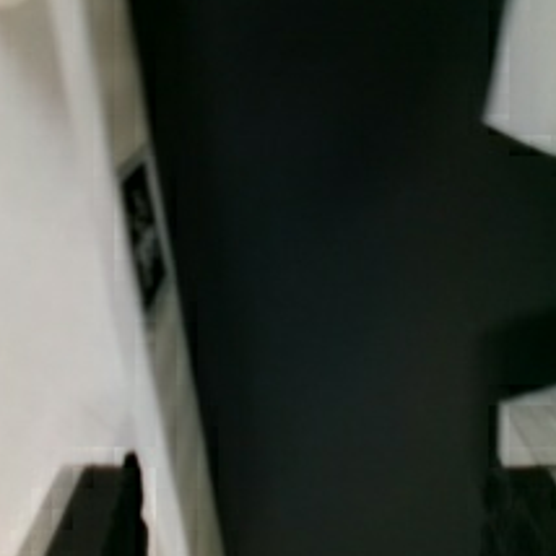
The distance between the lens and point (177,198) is 130 millimetres.
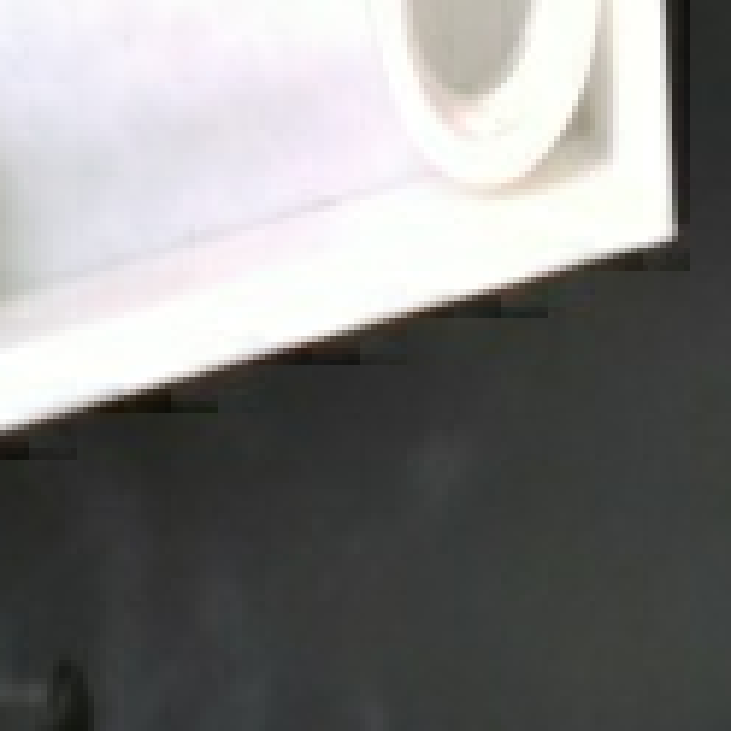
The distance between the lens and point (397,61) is 143 millimetres.
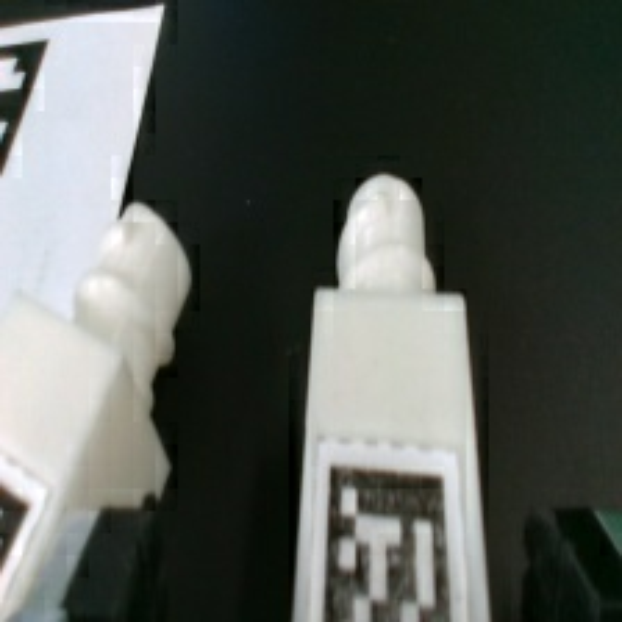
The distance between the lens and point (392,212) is 107 millimetres.
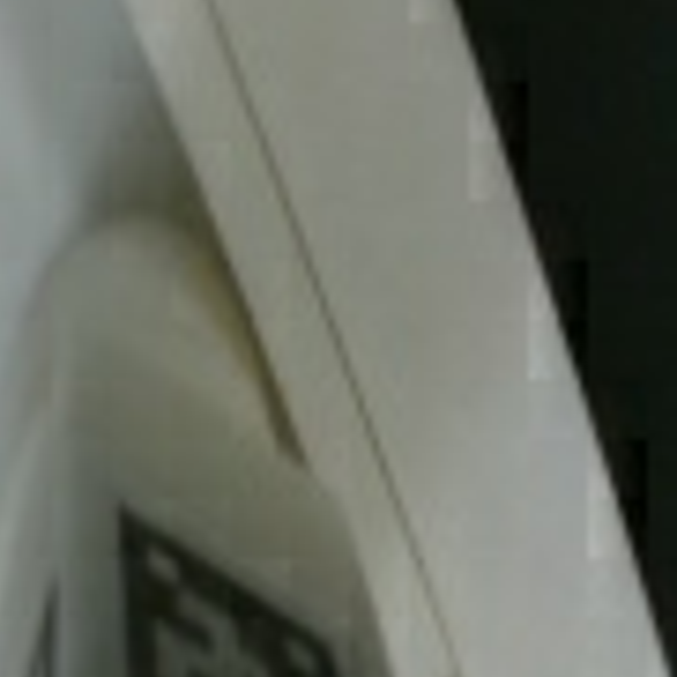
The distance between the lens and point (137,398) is 115 millimetres.
